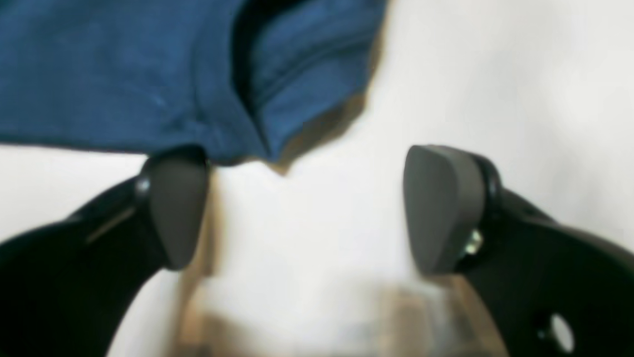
Q: Check: the surface at (84, 101) nearer than 8.5 cm to camera? Answer yes or no.
A: no
Q: Measure the surface at (84, 101) to the surface at (127, 47), straight line. (Unit: centimetres)
A: They're about 3.3 cm apart.
Q: Straight-line distance, the surface at (70, 40) to the surface at (85, 16) (centimetres)?
A: Around 1.4 cm, point to point.
